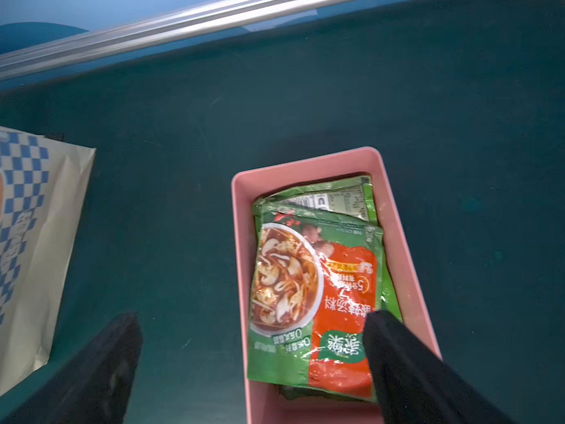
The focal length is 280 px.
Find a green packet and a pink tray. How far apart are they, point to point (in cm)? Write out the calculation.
Green packet: at (321, 255), depth ≈ 28.7 cm
Pink tray: at (312, 415), depth ≈ 27.4 cm
Gap across the image ≈ 14.5 cm
Depth gap = 28.7 - 27.4 = 1.3 cm
Straight-line distance = √(gap across the image² + depth gap²) = √(14.5² + 1.3²) = 14.6 cm
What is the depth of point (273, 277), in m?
0.29
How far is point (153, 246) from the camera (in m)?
0.40
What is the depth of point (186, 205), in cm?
41.2
